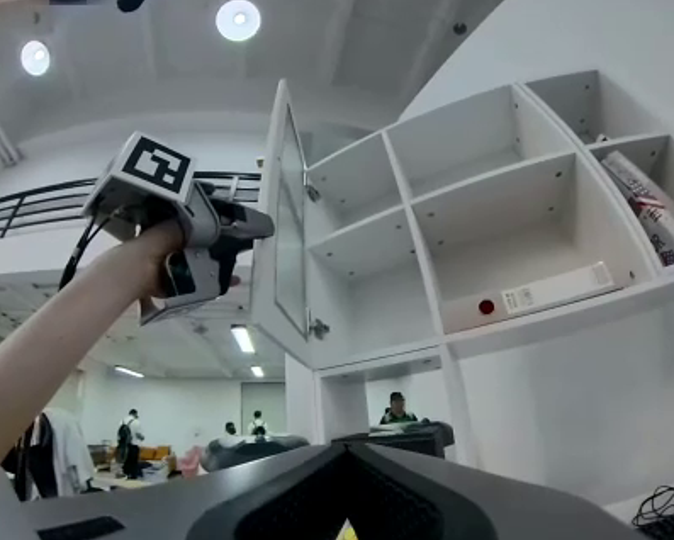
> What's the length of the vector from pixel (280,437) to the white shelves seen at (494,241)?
The distance is about 106.1 cm.
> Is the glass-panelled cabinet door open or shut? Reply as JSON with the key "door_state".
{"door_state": "open"}
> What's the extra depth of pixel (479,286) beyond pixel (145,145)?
By about 43.3 cm.
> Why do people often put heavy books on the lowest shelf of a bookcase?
Keeping the weight low makes the bookcase steadier and less likely to tip over.
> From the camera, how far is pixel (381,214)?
It's roughly 60.3 cm from the lens.
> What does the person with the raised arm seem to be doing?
They seem to be using a hand-held gripper to open or close a cabinet door.
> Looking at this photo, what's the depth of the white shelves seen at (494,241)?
The camera is 65.2 cm from the white shelves seen at (494,241).
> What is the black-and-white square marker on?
It is on the hand-held device that the person is gripping.
